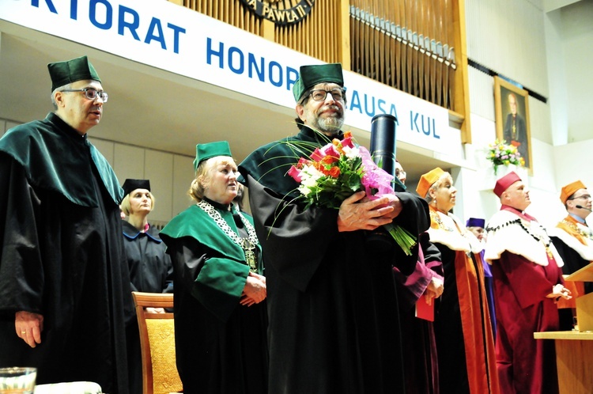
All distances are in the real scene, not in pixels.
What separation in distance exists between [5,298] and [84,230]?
0.42 metres

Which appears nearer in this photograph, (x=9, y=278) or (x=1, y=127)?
(x=9, y=278)

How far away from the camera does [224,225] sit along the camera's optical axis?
10.5ft

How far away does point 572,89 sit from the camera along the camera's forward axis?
11617mm

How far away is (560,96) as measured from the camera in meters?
11.6

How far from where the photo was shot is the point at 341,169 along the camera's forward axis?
1.82 meters

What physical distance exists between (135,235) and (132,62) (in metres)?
1.30

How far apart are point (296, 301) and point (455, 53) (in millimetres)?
7580

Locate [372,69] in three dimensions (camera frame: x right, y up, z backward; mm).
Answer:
(893, 1510, -7262)

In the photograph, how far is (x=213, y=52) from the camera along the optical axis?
17.0 feet

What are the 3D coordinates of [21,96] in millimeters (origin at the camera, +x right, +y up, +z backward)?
(-2381, 874, -5320)

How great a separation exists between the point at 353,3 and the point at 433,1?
196 cm

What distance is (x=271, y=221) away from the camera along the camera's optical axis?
80.4 inches

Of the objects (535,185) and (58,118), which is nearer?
(58,118)

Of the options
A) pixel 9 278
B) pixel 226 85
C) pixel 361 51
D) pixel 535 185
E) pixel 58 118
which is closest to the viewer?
pixel 9 278

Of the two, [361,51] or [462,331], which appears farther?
[361,51]

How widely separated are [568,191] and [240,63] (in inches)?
134

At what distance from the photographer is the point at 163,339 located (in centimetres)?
305

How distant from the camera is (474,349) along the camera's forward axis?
397 cm

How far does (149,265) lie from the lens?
453cm

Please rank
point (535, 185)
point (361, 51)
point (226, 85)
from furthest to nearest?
point (535, 185)
point (361, 51)
point (226, 85)

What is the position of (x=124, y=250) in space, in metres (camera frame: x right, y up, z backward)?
(-0.79, -0.25, -2.83)

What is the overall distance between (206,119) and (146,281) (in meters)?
2.16
